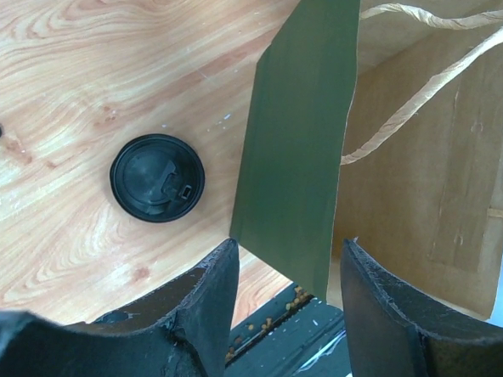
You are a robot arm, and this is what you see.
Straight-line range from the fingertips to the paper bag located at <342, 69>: 3.7 inches.
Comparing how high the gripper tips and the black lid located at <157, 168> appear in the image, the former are lower.
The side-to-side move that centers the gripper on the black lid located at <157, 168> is 5.6 inches left.
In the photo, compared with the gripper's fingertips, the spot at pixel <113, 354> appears lower.
